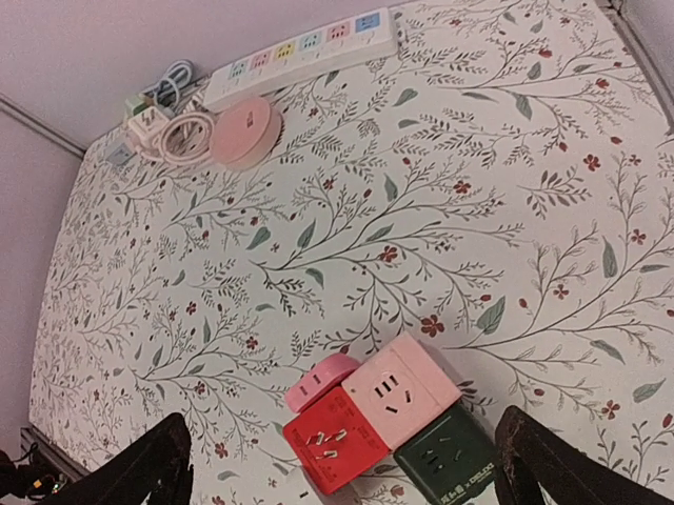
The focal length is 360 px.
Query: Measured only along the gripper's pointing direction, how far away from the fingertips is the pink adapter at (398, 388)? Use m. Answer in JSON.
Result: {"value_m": 0.098}
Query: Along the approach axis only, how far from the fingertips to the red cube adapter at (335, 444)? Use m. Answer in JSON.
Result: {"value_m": 0.083}
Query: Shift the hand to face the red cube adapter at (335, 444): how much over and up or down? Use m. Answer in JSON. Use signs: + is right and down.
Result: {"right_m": -0.003, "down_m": 0.125}
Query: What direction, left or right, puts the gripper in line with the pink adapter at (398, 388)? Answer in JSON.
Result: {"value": "right"}
